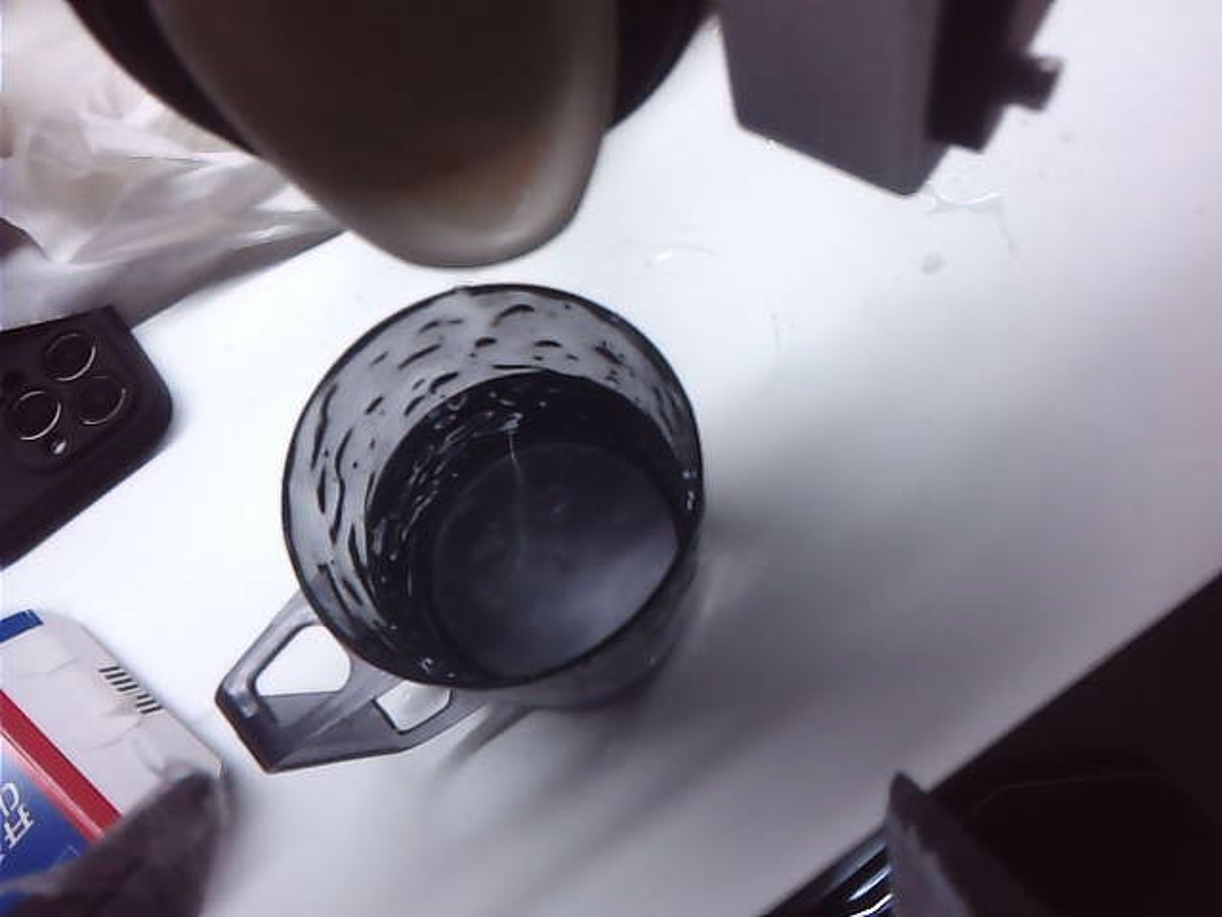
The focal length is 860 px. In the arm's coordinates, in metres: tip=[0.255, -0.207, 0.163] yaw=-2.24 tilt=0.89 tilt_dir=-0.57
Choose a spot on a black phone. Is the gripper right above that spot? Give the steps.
Black phone: pixel (83, 392)
Spot straight below the gripper: (649, 811)
Error right in the picture ≈ -0.172 m
Error up in the picture ≈ 0.114 m
Picture right, in the arm's axes = (cos(yaw), sin(yaw)) = (cos(-2.24), sin(-2.24)) = (-0.620, -0.784)
Picture up, in the arm's axes = (-sin(yaw), cos(yaw)) = (0.784, -0.620)
Move = error right × picture right + error up × picture up = -0.172 × (-0.620, -0.784) + 0.114 × (0.784, -0.620) = (0.196, 0.064) m
New position = tip + move = (0.255, -0.207) + (0.196, 0.064) = (0.451, -0.143) m
Distance to move = √(0.196² + 0.064²) = 0.206 m
Lined up (within 0.02 m)? 0.206 ≥ 0.02, so no
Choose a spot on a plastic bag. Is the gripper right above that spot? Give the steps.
Plastic bag: pixel (134, 209)
Spot straight below the gripper: (649, 811)
Error right in the picture ≈ -0.154 m
Error up in the picture ≈ 0.165 m
Picture right, in the arm's axes = (cos(yaw), sin(yaw)) = (cos(-2.24), sin(-2.24)) = (-0.620, -0.784)
Picture up, in the arm's axes = (-sin(yaw), cos(yaw)) = (0.784, -0.620)
Move = error right × picture right + error up × picture up = -0.154 × (-0.620, -0.784) + 0.165 × (0.784, -0.620) = (0.225, 0.018) m
New position = tip + move = (0.255, -0.207) + (0.225, 0.018) = (0.480, -0.189) m
Distance to move = √(0.225² + 0.018²) = 0.226 m
Lined up (within 0.02 m)? 0.226 ≥ 0.02, so no
